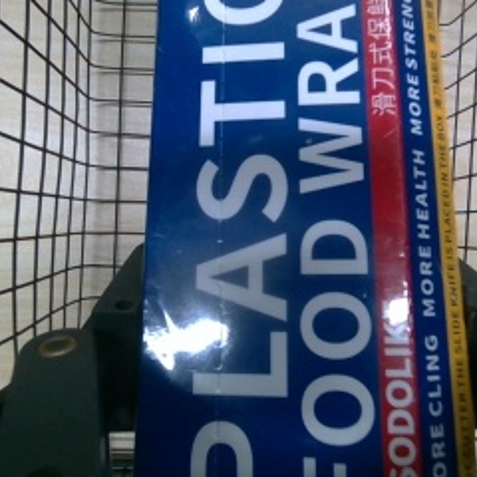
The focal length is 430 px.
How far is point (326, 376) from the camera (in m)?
0.07
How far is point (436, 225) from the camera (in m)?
0.07
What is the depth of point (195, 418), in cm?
6.7
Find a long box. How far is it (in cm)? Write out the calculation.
Position in the image: (305, 382)
Endpoints: (148, 238), (454, 238)
Size in the image = 454 - 148 = 306 px
Real size: about 5.0 cm
Distance from the camera = focal length * real size / size in the image = 430 * 5.0 / 306 = 7.0 cm
